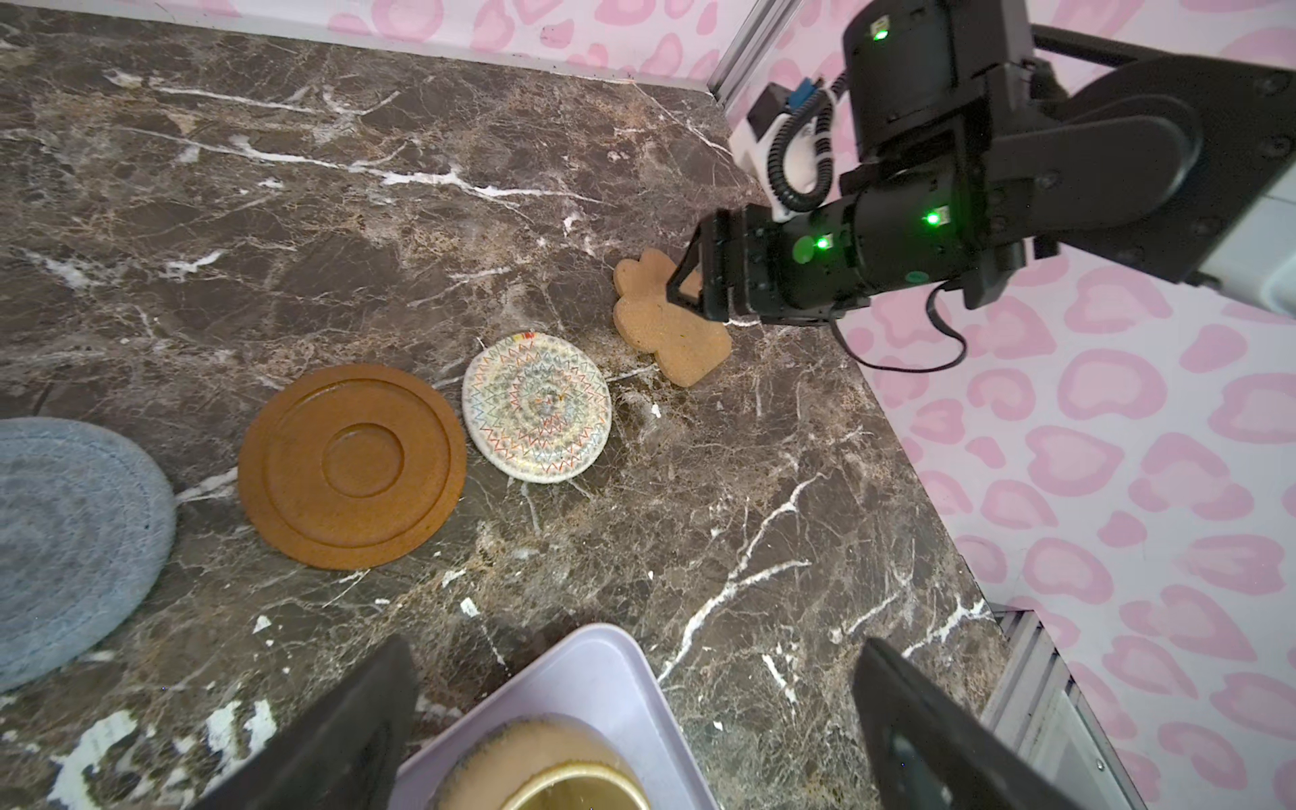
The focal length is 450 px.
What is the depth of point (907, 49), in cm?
20.4
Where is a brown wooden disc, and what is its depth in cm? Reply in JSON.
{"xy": [352, 463], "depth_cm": 25.3}
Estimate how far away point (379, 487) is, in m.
0.255
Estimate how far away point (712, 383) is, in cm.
41.0
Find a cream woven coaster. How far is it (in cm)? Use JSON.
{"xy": [537, 407], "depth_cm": 31.7}
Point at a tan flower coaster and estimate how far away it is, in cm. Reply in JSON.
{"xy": [667, 322], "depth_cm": 39.8}
